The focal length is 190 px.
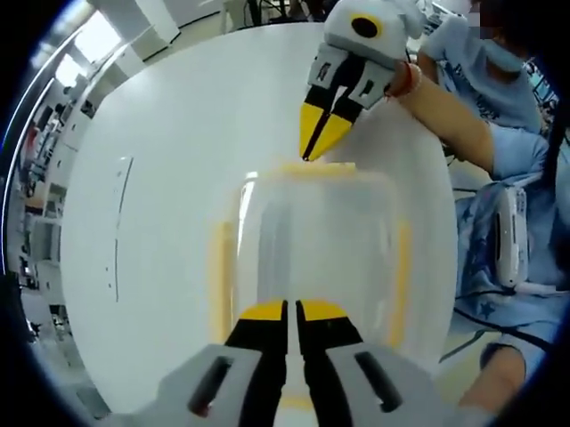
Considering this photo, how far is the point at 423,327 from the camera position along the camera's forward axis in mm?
167

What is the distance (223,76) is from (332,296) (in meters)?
0.42

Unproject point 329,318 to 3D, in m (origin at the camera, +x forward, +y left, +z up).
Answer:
(0.078, -0.019, -0.050)

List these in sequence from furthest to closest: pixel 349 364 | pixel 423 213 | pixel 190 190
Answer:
1. pixel 190 190
2. pixel 423 213
3. pixel 349 364

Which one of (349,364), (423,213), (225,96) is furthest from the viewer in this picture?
(225,96)

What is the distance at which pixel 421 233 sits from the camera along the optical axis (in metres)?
0.19

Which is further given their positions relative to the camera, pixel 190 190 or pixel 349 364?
pixel 190 190

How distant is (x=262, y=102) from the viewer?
25.8cm

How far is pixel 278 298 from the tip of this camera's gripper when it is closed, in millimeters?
90

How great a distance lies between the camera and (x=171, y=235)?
0.23 m

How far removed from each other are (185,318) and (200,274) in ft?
0.25

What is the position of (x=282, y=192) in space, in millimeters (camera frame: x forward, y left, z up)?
(223, 8, 24)

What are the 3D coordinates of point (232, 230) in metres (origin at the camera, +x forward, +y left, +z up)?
(0.221, 0.069, -0.022)

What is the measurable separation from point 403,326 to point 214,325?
244 millimetres

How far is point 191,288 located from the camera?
211mm

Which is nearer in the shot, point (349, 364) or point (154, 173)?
point (349, 364)

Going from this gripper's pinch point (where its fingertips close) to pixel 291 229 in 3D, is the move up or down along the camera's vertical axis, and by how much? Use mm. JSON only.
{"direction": "up", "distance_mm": 31}

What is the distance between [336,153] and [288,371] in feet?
0.95

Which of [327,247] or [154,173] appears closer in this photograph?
[327,247]

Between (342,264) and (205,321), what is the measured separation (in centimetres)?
19.1

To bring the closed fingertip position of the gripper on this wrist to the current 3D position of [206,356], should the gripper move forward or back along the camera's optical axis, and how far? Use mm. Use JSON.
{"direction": "back", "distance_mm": 75}

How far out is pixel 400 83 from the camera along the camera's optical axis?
6.81 inches

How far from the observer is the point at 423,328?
16.6 cm

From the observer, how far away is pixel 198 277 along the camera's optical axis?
0.701 feet

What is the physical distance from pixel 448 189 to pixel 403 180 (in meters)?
0.09

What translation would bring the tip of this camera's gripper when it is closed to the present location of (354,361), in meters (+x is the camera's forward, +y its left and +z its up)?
(-0.077, -0.025, -0.001)

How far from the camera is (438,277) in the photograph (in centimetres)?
17.9
